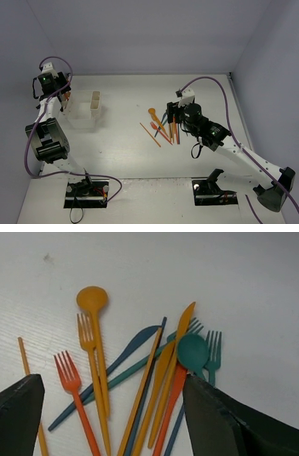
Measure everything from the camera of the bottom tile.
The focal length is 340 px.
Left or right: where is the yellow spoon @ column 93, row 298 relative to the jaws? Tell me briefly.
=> It's left for the yellow spoon @ column 93, row 298.
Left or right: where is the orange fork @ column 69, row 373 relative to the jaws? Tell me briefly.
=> It's left for the orange fork @ column 69, row 373.
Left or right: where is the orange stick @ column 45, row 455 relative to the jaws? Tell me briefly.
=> It's left for the orange stick @ column 45, row 455.
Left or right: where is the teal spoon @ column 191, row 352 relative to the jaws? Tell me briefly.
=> It's right for the teal spoon @ column 191, row 352.
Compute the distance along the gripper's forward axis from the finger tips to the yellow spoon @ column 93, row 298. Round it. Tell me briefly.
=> Estimated 10 in.
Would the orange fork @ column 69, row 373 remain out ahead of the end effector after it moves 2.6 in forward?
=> Yes
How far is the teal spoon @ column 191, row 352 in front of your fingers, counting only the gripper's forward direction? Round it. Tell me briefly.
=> Approx. 7 in.
